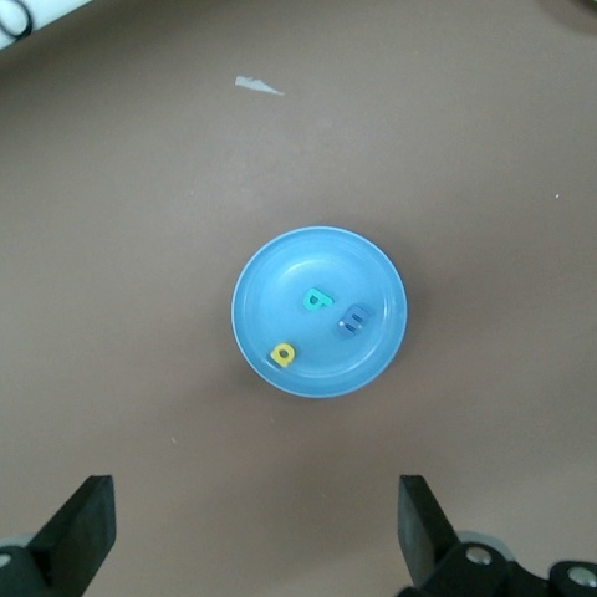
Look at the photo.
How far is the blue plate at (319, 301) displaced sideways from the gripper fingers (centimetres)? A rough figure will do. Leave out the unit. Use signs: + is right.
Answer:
4
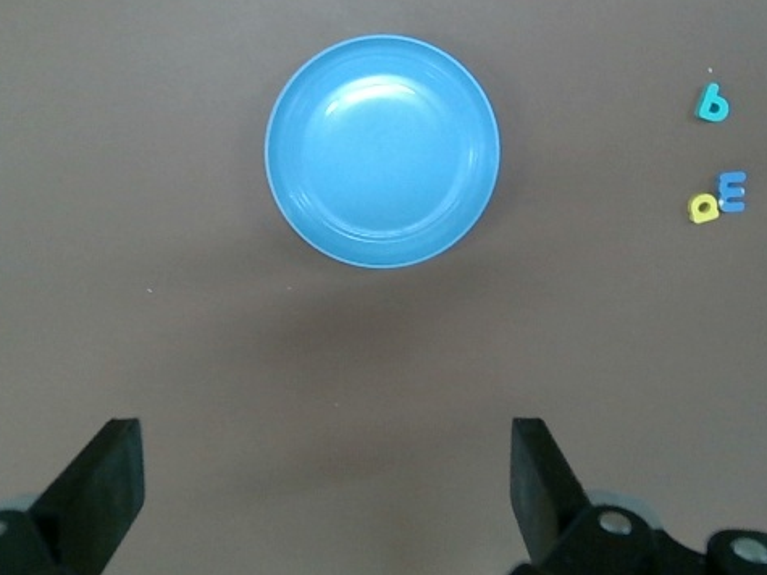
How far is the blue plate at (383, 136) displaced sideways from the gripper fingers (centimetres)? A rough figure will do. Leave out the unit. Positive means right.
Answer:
2
